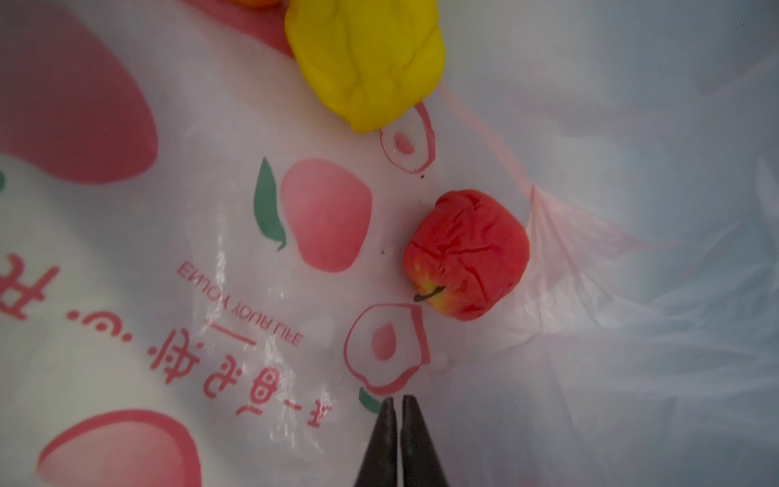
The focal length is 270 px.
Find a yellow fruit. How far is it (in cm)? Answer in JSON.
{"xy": [366, 59], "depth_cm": 12.2}
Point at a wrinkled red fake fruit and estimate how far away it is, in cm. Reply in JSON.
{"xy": [465, 255], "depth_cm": 15.3}
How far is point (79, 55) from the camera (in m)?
0.100
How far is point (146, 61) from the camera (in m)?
0.109
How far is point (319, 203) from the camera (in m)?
0.150
